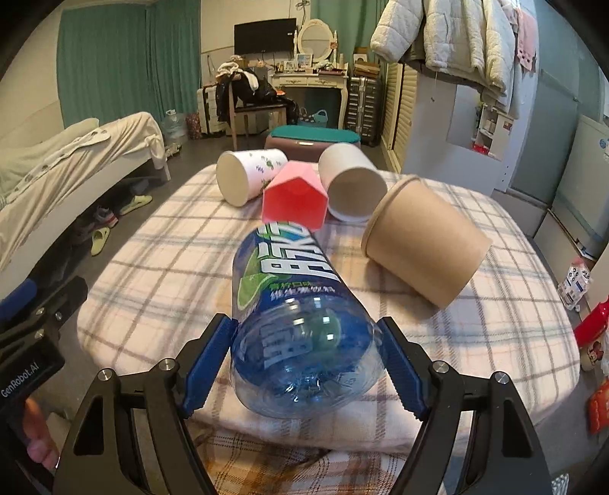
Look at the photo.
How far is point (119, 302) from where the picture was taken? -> Point (119, 302) has a depth from the camera of 17.4 centimetres.
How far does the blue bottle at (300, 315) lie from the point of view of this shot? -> Measured from the camera, the blue bottle at (300, 315) is 9.0 centimetres away.
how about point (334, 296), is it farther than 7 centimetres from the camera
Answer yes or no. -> yes
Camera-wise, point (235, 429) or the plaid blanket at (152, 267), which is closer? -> Depth-wise, of point (235, 429) and the plaid blanket at (152, 267), the nearer is point (235, 429).
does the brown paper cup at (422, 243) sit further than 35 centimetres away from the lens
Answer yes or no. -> no
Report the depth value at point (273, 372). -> The estimated depth of point (273, 372) from the camera is 8.1 centimetres.
